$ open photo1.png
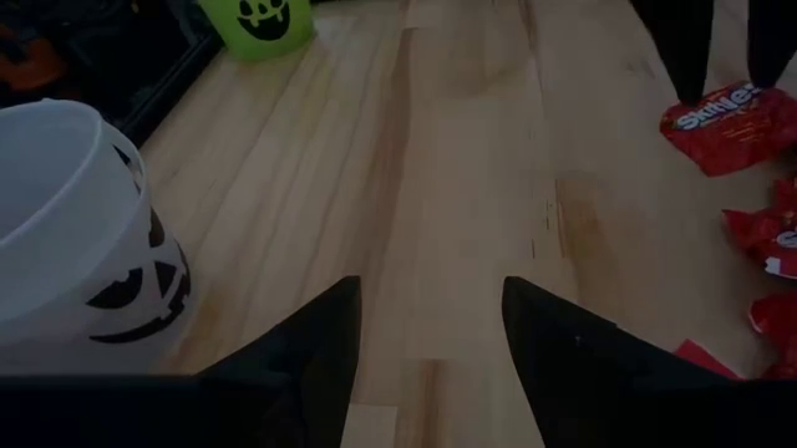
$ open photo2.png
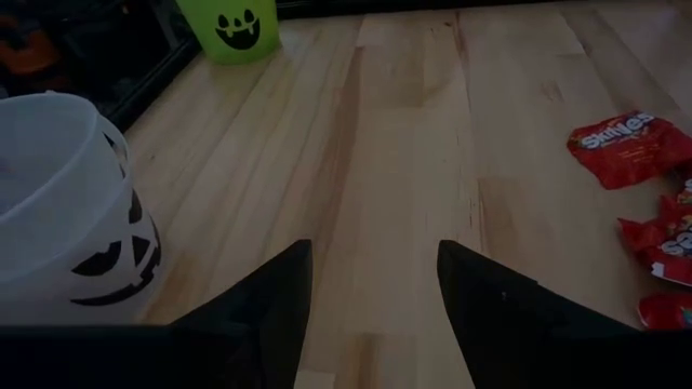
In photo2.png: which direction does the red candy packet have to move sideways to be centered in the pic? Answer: Left
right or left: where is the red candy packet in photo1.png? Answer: Right
